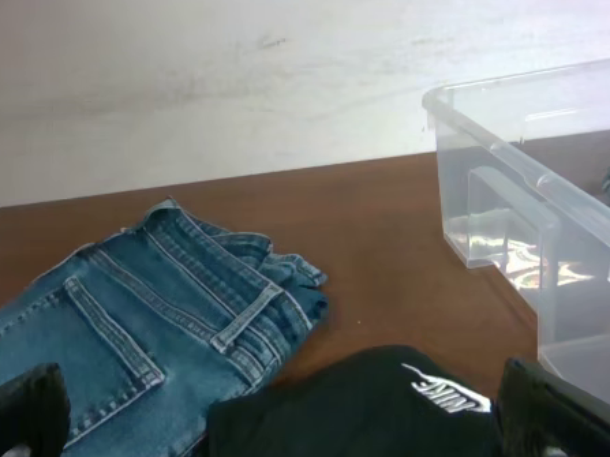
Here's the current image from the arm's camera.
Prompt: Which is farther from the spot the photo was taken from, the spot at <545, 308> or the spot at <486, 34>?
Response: The spot at <486, 34>

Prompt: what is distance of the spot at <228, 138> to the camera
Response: 24.3 inches

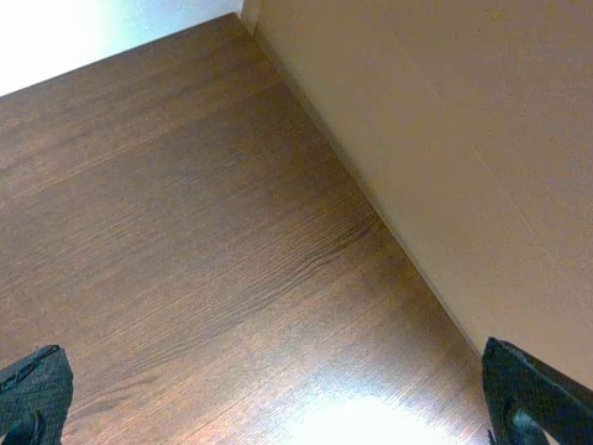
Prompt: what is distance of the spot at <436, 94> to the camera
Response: 18.3 inches

